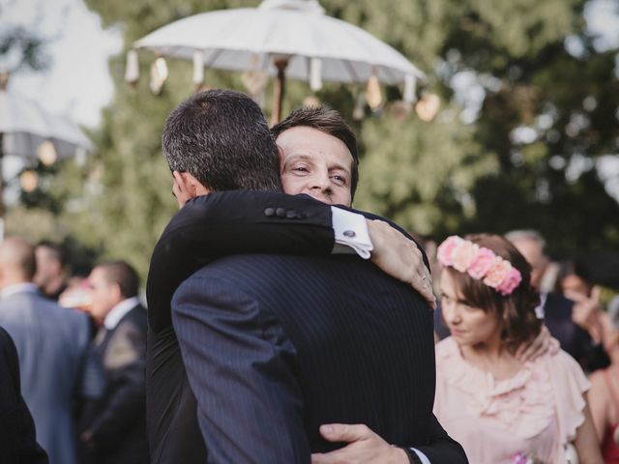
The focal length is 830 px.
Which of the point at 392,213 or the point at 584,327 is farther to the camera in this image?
the point at 392,213

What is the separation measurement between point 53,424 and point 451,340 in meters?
3.71

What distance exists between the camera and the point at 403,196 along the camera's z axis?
1748 cm

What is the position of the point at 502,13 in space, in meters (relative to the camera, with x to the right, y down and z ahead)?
(4.53, -5.14, 19.39)

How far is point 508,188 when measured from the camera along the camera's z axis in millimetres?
21766

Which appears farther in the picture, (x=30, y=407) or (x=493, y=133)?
(x=493, y=133)

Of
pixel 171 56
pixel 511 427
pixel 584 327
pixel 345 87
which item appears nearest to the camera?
pixel 511 427

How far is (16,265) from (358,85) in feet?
10.3

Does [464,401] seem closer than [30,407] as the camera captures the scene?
Yes

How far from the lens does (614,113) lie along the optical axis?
77.2ft

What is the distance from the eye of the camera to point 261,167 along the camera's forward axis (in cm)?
202

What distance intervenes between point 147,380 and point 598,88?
22.2 metres

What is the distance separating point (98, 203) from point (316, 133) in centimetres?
1804

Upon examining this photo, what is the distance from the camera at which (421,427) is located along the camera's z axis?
2.17m

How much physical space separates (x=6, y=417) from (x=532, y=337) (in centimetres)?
264

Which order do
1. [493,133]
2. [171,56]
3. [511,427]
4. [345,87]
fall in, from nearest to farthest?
1. [511,427]
2. [171,56]
3. [345,87]
4. [493,133]

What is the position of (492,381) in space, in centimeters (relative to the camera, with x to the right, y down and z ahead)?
(92, 75, 414)

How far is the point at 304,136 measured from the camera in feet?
8.18

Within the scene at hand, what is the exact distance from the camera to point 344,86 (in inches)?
678

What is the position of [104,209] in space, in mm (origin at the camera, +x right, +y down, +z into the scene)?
(-4849, -539, 19578)

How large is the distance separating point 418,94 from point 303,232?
16288 millimetres

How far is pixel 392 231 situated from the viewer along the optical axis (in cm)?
222

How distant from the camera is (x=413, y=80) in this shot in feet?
19.1
